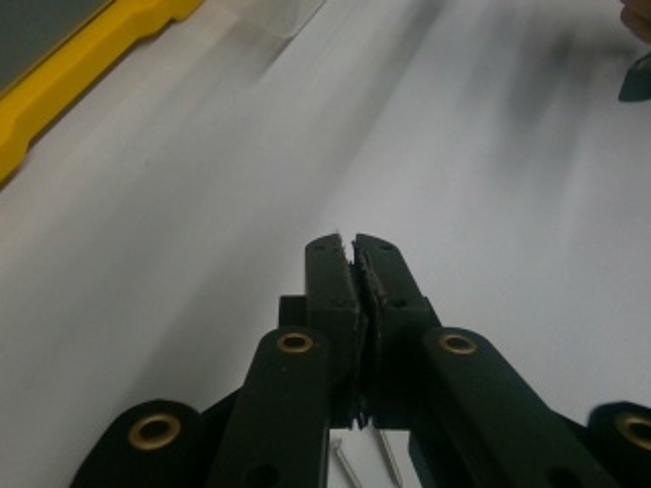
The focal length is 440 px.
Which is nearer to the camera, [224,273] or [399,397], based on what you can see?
[399,397]

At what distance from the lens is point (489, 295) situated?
0.670ft

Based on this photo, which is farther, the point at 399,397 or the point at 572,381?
the point at 572,381

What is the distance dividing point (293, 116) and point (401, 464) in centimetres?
17.1

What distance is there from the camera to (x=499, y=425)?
0.05 m

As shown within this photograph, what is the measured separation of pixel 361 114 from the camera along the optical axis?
24.3cm

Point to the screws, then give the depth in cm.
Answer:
[346, 460], 16.2 cm

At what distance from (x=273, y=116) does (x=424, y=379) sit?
7.47 inches

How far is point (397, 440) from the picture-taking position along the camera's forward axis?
0.17 m

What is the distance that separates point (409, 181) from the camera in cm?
22.7

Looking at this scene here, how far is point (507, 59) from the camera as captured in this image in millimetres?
284

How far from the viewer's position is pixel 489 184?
0.23 metres

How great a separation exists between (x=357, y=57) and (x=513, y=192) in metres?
0.12

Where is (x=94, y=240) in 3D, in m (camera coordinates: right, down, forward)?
(-0.098, -0.001, 0.184)

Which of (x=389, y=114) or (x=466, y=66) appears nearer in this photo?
(x=389, y=114)

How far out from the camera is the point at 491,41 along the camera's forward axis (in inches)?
11.40

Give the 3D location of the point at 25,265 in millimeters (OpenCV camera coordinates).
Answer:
(-122, 9, 174)

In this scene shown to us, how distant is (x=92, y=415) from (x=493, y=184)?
0.694ft
